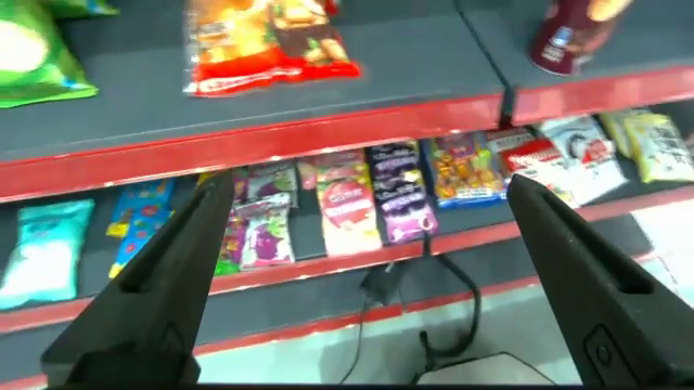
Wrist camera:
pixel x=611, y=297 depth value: 3.0 inches
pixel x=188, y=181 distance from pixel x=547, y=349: 46.1 inches
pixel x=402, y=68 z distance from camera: 15.8 inches
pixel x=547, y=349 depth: 44.5 inches
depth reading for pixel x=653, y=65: 16.1 inches
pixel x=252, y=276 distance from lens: 28.6 inches
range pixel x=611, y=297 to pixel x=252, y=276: 27.9 inches
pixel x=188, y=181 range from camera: 31.9 inches
